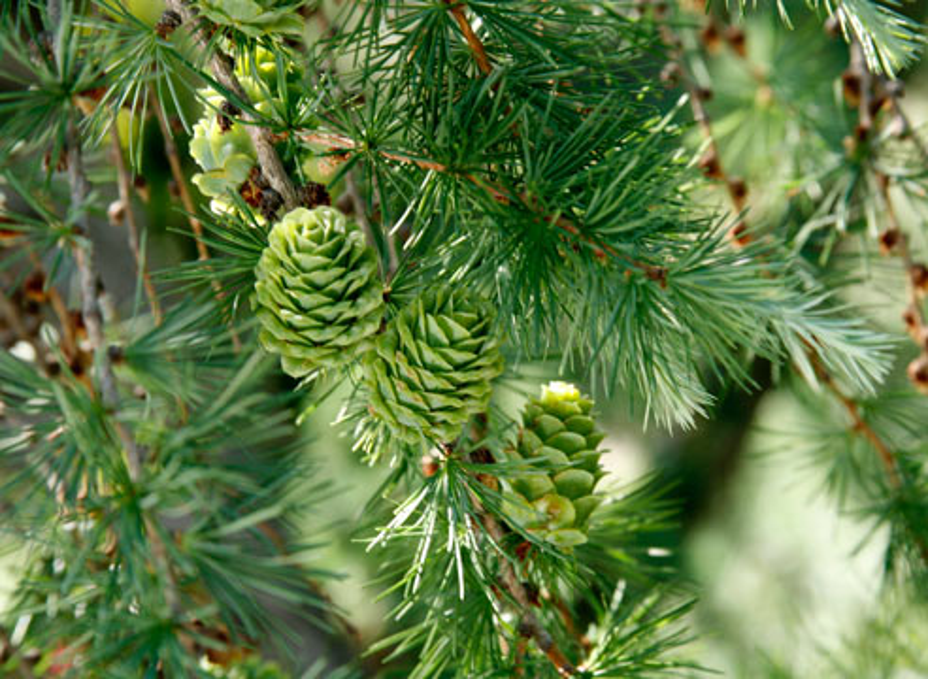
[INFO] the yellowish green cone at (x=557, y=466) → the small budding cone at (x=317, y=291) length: 5.5 centimetres
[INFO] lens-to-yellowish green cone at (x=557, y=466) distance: 23.7 centimetres
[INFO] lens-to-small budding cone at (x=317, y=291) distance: 21.9 centimetres
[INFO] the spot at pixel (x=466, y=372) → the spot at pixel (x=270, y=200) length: 4.8 centimetres
